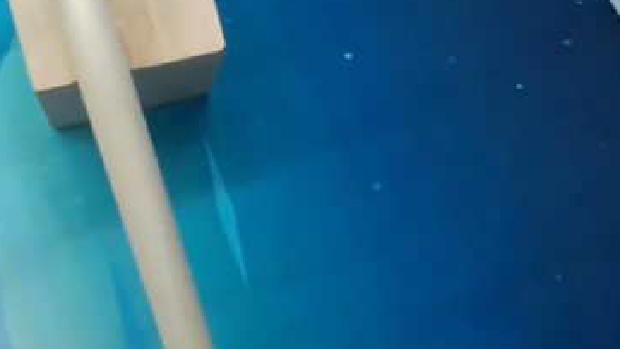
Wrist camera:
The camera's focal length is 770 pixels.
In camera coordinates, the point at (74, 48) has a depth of 210 millimetres.
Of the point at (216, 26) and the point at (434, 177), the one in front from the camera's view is the point at (216, 26).
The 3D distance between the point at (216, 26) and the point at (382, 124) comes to 90 millimetres.
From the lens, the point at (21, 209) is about 267 millimetres away.
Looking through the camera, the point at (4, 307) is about 260 millimetres away.
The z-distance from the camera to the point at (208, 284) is 276 millimetres.
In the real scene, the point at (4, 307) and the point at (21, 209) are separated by 35 millimetres, point to point.
